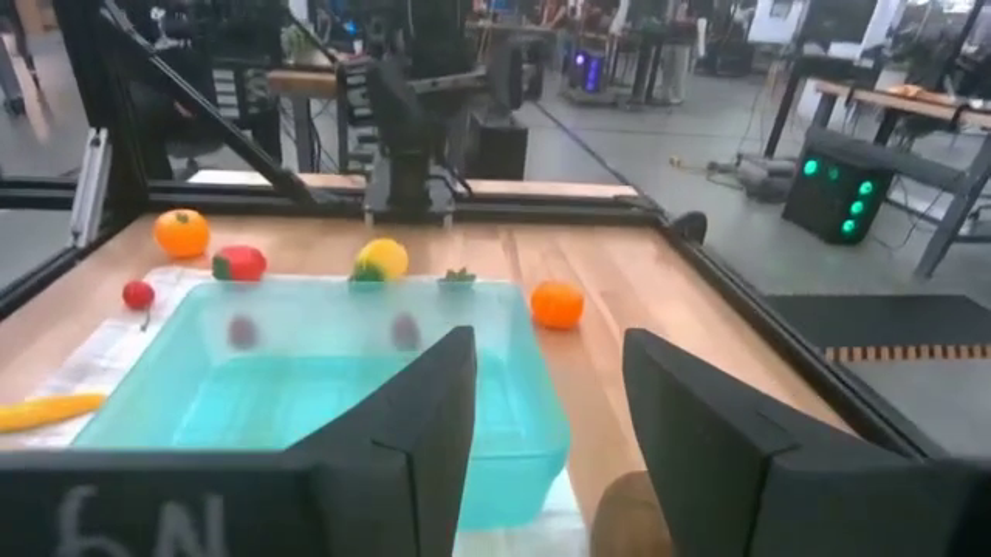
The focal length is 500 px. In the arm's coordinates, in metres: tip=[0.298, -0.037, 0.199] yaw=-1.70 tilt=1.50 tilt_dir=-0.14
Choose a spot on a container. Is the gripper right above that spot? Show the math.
Container: at (550, 418)
Going straight down, the gripper lands: below the picture
Gap right in the picture: about 0.036 m
Gap up in the picture: about 0.143 m
Picture right, in the arm's axes = (cos(yaw), sin(yaw)) = (cos(-1.70), sin(-1.70)) = (-0.129, -0.992)
Picture up, in the arm's axes = (-sin(yaw), cos(yaw)) = (0.992, -0.129)
Move = gap right * picture right + gap up * picture up = 0.036 * (-0.129, -0.992) + 0.143 * (0.992, -0.129) = (0.137, -0.054) m
Goal = tip + move = (0.298, -0.037) + (0.137, -0.054) = (0.435, -0.091) m
Length of the move = sqrt(0.137^2 + (-0.054)^2) = 0.147 m
Lined up (within 0.02 m)? 0.147 >= 0.02, so no
